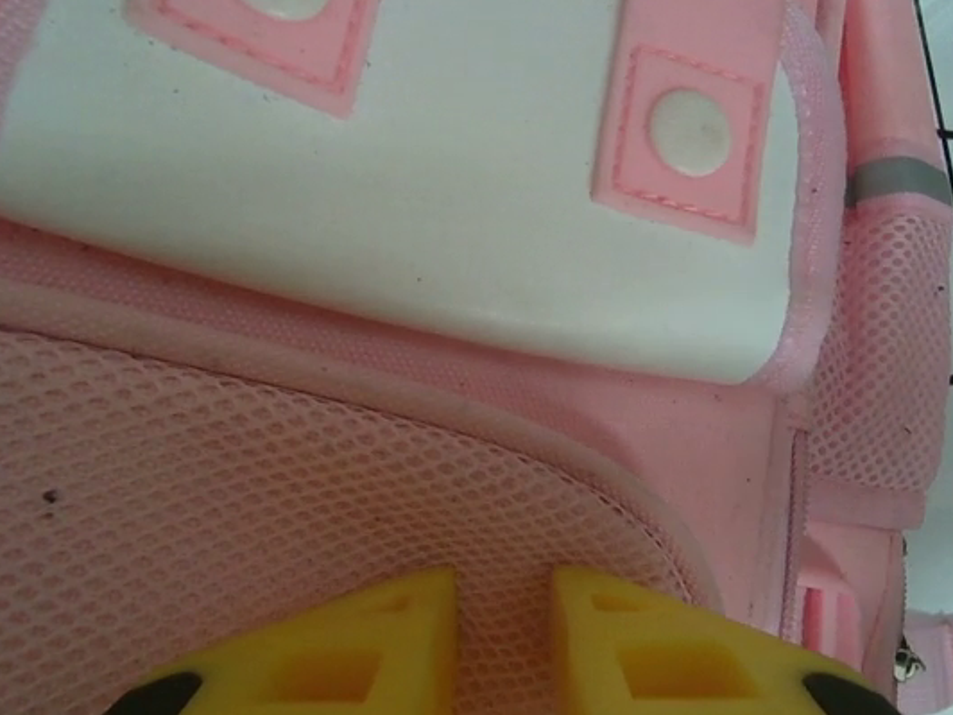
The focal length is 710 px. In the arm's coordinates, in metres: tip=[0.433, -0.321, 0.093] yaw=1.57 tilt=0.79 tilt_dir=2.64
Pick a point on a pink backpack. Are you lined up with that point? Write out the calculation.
Pink backpack: at (375, 241)
Where the gripper would land if lowered vertically: (503, 597)
Gap right in the image ~ -0.022 m
Gap up in the image ~ 0.043 m
Image right, in the arm's axes = (cos(yaw), sin(yaw)) = (cos(1.57), sin(1.57)) = (0.001, 1.000)
Image up, in the arm's axes = (-sin(yaw), cos(yaw)) = (-1.000, 0.001)
Move = gap right * image right + gap up * image up = -0.022 * (0.001, 1.000) + 0.043 * (-1.000, 0.001) = (-0.043, -0.022) m
Goal = tip + move = (0.433, -0.321) + (-0.043, -0.022) = (0.390, -0.343) m
Length of the move = sqrt((-0.043)**2 + (-0.022)**2) = 0.048 m
Lined up (within 0.02 m)? 0.048 >= 0.02, so no
